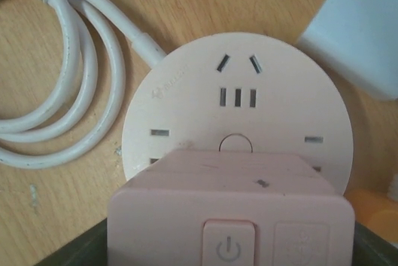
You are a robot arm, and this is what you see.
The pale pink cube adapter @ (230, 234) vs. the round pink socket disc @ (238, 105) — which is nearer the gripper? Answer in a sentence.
The pale pink cube adapter is nearer.
